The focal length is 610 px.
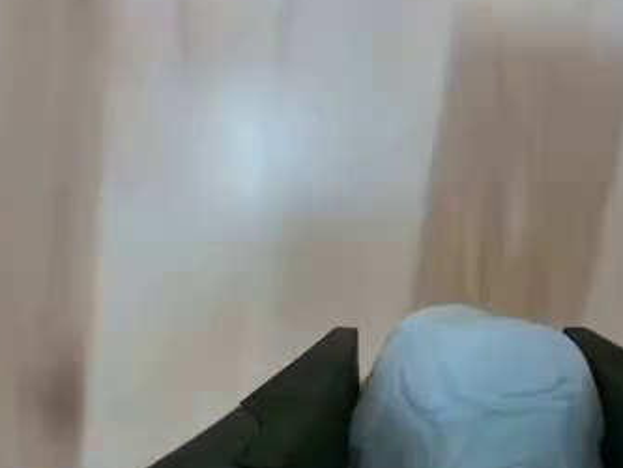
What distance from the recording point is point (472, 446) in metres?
0.076

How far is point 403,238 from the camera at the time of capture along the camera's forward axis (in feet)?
0.520

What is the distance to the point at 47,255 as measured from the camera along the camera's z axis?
18.0 cm

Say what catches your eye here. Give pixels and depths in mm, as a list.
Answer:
- pale garlic (479,446): 76 mm

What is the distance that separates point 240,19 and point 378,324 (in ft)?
0.284

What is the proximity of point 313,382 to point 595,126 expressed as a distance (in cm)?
10.5

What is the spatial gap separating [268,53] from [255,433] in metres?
0.114

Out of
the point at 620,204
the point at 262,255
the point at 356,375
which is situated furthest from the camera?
the point at 262,255

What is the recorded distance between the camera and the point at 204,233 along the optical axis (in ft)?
0.556

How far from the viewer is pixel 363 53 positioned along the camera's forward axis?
0.155 metres

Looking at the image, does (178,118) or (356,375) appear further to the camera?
(178,118)

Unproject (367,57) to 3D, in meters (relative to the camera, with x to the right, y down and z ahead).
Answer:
(0.015, -0.045, 0.155)

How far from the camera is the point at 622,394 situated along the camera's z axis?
0.246ft

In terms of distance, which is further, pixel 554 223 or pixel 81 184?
pixel 81 184

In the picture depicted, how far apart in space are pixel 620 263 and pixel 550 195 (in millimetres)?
26

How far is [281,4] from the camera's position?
6.21 inches

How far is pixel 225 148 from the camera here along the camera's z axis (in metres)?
0.166

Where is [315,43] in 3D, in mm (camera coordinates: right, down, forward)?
(2, -48, 157)
